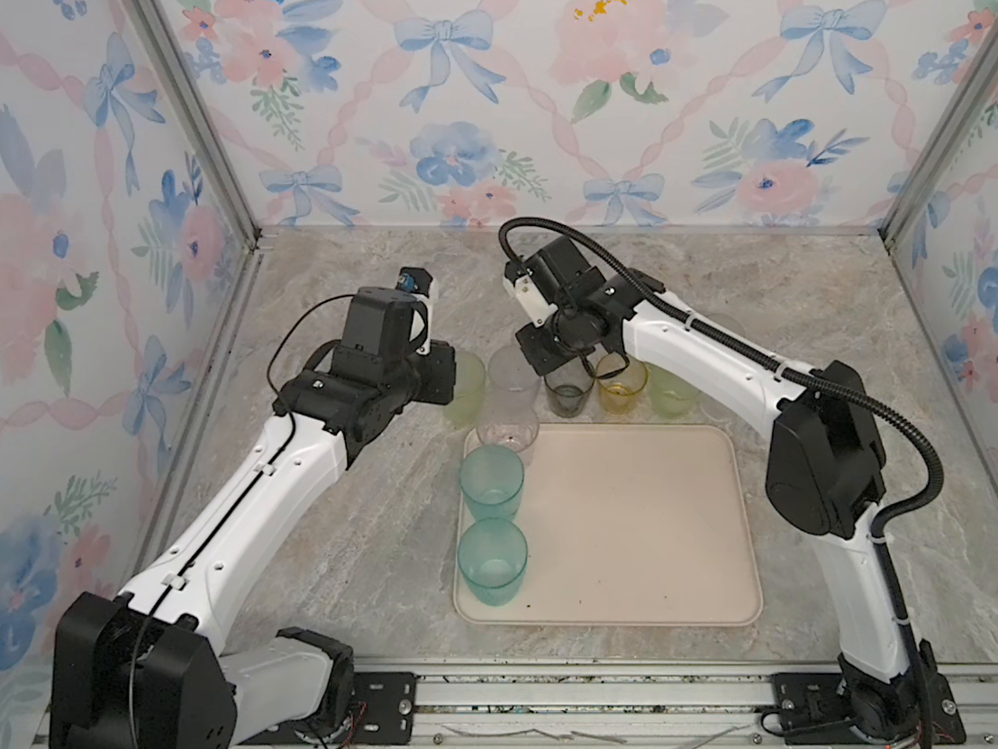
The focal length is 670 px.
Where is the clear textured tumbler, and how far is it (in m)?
(512, 423), 0.956 m
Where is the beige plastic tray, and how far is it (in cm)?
(649, 527), 89.0 cm
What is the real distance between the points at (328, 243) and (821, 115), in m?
0.882
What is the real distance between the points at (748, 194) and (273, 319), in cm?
86.6
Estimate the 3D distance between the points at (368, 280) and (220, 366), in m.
0.274
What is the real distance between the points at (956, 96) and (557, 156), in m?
0.641
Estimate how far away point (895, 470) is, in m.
0.953
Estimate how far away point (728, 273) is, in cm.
119.6
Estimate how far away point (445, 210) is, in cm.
125.5
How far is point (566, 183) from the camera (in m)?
1.216
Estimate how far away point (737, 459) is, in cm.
94.8
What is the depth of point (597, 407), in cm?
100.5
